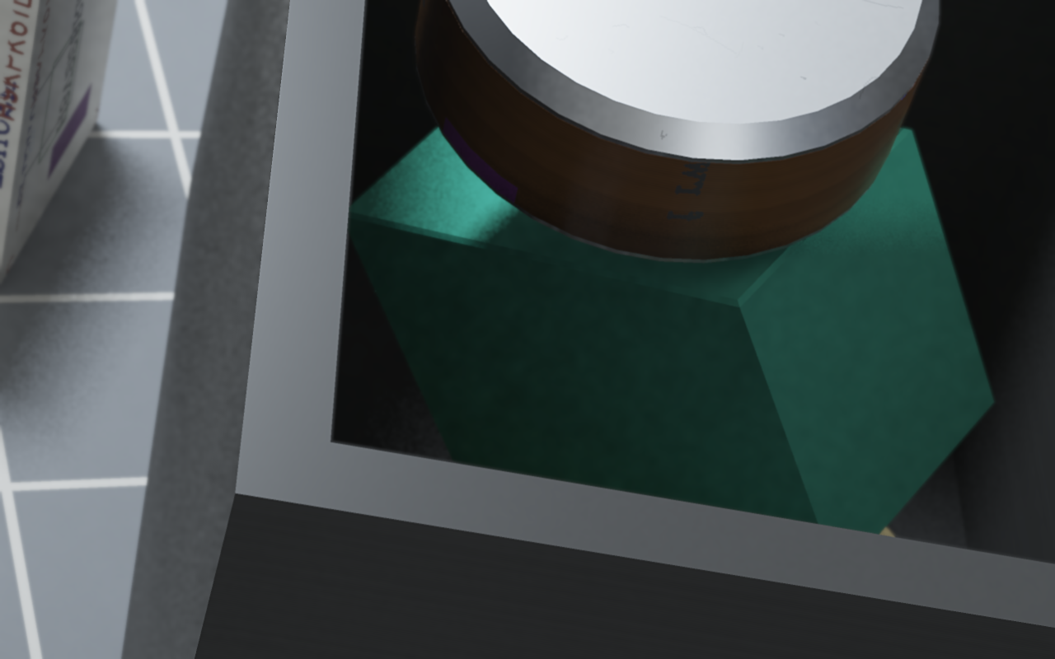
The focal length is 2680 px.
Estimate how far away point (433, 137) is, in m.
0.522
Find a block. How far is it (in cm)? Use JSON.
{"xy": [682, 349], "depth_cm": 46.3}
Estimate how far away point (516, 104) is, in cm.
42.3
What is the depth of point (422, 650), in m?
0.308
